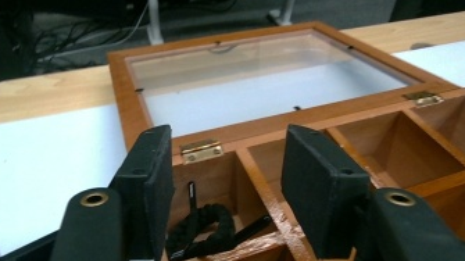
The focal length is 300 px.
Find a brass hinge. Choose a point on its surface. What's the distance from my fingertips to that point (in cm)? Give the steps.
Where the fingertips would meet: pixel (233, 169), depth ≈ 11.2 cm
Brass hinge: pixel (201, 150), depth ≈ 18.7 cm
Forward = object depth - fingertip depth = 18.7 - 11.2 = 7.5 cm
Right of the fingertips ≈ -1.3 cm
Down from the fingertips ≈ -1.0 cm
Distance = √(forward² + right² + down²) = √(7.5² + (-1.3)² + (-1.0)²) = 7.7 cm
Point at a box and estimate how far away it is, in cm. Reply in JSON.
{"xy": [228, 86], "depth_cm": 29.5}
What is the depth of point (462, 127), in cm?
23.5
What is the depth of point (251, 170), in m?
0.177
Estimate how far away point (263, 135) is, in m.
0.196
